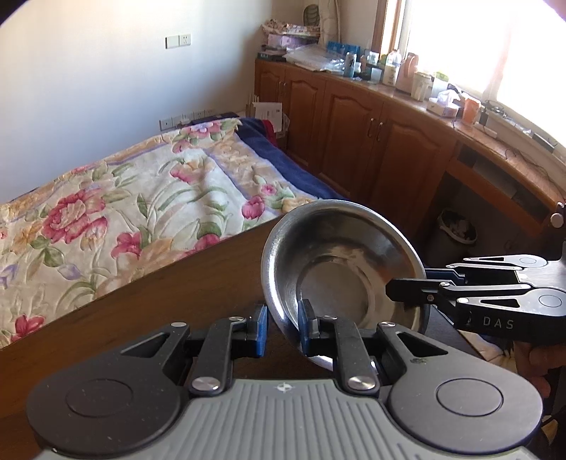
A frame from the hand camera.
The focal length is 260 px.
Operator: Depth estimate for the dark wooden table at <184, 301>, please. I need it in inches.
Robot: About 8.6 in.
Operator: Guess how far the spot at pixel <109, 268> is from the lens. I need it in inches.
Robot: The depth is 21.4 in.
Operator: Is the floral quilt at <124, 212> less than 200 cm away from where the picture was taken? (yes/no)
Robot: Yes
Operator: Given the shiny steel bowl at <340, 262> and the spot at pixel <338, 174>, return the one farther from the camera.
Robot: Farther: the spot at pixel <338, 174>
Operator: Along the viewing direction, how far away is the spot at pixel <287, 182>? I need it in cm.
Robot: Looks like 84.6 cm.
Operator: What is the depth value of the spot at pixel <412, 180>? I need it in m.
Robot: That's 1.089 m.
